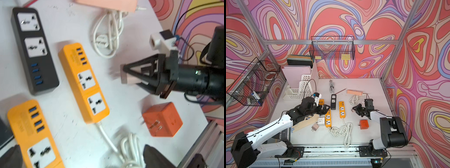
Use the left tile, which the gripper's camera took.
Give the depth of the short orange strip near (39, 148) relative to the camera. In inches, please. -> Around 8.2 inches.
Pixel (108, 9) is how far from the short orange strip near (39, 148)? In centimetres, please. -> Around 33.4 centimetres.
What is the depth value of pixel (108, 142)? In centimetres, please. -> Around 31.6 centimetres.
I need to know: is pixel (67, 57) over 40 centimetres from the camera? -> No.
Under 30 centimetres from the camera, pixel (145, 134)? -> No.
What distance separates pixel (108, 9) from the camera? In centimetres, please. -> Around 37.1 centimetres.
